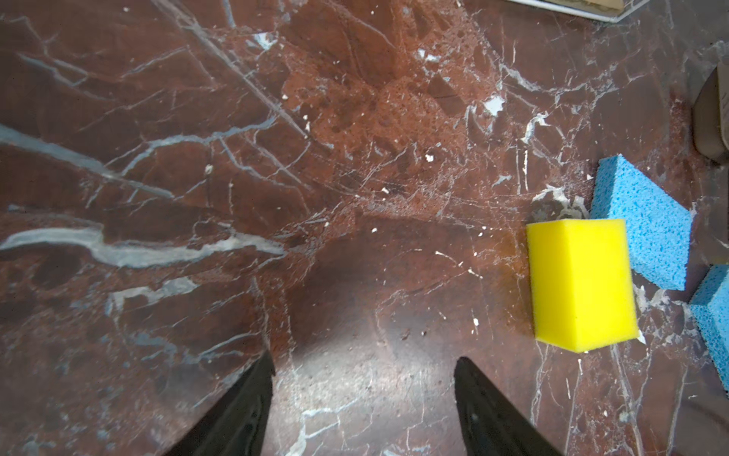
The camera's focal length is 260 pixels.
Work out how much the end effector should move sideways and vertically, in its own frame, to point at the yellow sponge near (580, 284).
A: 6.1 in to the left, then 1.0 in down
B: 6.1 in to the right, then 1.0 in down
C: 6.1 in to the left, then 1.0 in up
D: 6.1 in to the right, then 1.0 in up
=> B
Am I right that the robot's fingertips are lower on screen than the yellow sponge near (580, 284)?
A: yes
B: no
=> A
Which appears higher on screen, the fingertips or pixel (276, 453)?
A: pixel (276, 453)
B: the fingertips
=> B
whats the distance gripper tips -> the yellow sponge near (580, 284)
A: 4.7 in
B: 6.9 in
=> B
